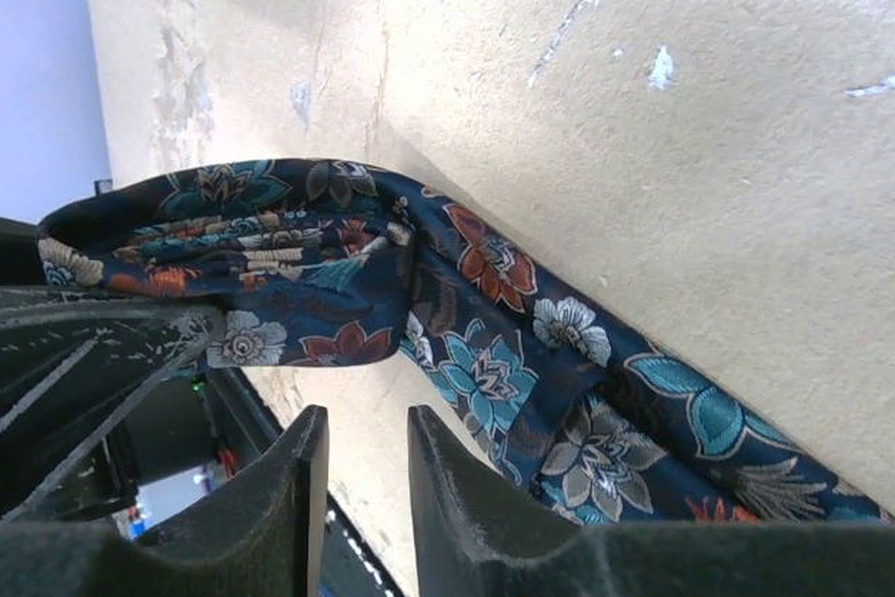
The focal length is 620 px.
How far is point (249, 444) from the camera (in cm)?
37.9
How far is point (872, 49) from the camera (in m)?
0.094
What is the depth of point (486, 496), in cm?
8.9
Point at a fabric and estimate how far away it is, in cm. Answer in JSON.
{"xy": [356, 270], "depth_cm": 17.4}
